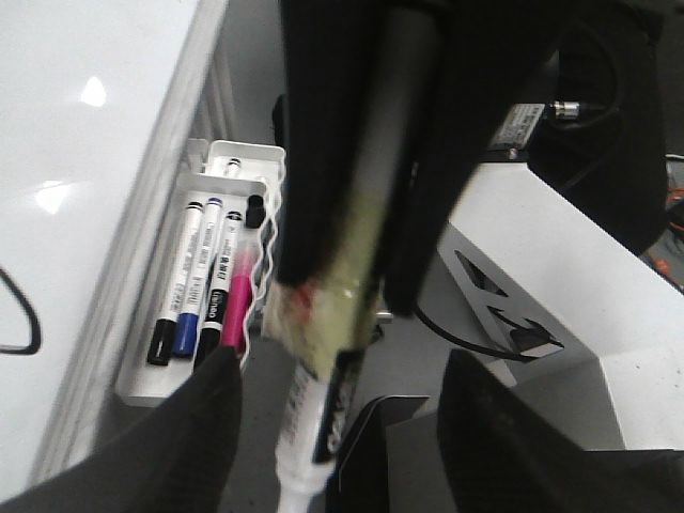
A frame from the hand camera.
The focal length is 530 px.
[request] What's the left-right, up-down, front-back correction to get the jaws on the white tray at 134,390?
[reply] 0.141 m to the left; 0.157 m down; 0.211 m forward
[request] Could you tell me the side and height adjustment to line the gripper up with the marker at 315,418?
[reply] 0.006 m to the left; 0.014 m down
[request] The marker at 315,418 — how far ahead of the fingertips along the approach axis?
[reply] ~0.006 m
